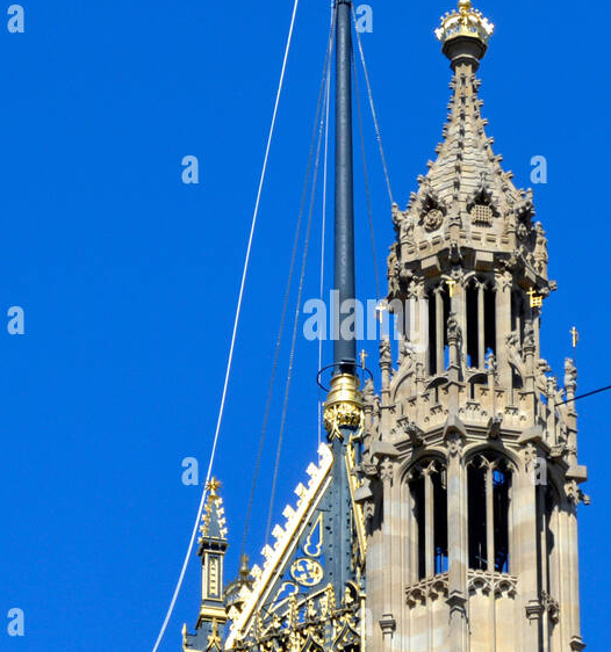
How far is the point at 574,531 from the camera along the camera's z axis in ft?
253

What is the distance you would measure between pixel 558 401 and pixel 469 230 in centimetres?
380

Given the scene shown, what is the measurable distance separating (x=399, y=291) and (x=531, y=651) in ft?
28.4

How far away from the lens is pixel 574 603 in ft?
249

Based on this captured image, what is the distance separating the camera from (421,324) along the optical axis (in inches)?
3092

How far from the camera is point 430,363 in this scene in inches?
3070

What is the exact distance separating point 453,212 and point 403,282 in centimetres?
163

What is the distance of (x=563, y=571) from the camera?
76334 mm

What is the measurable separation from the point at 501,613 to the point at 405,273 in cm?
786

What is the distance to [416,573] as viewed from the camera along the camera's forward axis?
75559 millimetres

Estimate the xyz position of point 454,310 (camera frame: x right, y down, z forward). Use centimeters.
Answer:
(273, -29, 7835)

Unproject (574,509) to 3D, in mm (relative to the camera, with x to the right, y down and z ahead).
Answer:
(4866, 3332, 77531)

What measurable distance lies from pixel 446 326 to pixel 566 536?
4.60 m

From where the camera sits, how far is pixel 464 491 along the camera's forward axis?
75.8 m

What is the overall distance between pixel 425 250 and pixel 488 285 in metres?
1.39

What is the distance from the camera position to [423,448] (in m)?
76.8

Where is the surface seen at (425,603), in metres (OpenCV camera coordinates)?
(2.10, 4.86, 74.86)

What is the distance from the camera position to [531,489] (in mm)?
76110
